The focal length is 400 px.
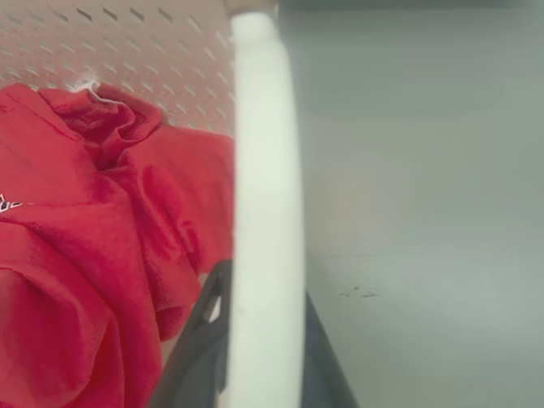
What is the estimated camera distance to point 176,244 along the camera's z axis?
177mm

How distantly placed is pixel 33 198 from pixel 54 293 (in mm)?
44

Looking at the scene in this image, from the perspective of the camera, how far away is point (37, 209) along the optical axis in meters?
0.166

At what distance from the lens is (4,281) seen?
14.5 centimetres

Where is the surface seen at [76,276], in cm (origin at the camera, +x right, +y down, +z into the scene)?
(-8.4, 3.1, 16.4)

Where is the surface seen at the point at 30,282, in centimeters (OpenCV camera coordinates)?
(-9.9, 3.2, 15.3)

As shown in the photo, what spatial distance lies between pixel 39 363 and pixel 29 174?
82 millimetres

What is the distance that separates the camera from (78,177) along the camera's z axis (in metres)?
0.168

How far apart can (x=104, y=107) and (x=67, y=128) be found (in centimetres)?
1.9

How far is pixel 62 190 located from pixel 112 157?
0.093 ft

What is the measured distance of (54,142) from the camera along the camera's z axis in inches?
6.69

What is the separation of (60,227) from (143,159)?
0.047 m

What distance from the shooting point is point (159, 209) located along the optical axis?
0.585 ft

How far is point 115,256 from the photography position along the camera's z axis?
0.169 meters

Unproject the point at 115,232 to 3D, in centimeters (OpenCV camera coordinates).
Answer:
(-6.8, 1.2, 16.8)

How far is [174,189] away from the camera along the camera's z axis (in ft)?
0.583

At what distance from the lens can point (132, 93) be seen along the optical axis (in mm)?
185
